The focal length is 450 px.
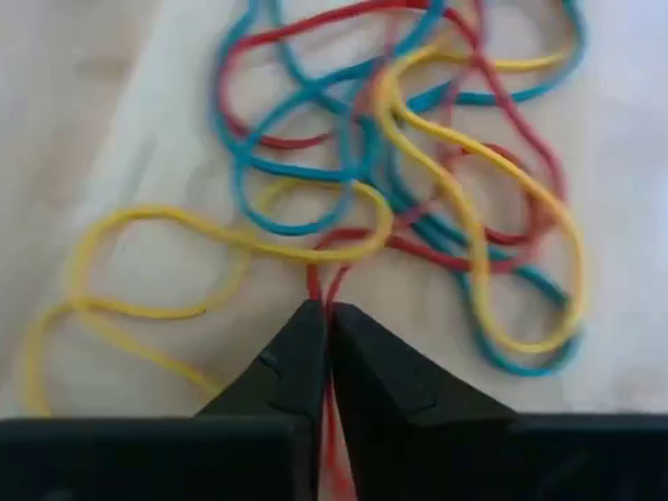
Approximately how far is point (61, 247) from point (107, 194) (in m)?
0.014

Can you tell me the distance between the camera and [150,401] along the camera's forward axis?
0.090m

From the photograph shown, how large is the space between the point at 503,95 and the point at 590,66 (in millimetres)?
28

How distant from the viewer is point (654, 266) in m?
0.114

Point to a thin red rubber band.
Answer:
(313, 279)

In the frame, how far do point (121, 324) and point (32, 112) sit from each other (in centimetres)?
5.1

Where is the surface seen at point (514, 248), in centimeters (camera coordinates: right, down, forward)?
(4.1, -0.1, 10.8)

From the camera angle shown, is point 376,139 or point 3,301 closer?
point 3,301

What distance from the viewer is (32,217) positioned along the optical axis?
0.291 feet

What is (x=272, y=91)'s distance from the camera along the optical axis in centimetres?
10.8

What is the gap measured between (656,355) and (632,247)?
2.5 centimetres

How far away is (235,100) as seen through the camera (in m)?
0.105

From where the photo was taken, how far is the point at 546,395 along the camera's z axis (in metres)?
0.102

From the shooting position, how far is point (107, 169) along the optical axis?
94mm

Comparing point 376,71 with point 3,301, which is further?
point 376,71

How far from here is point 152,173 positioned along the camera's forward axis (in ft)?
0.316

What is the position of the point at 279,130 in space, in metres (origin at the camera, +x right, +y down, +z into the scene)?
(-0.013, -0.029, 0.107)
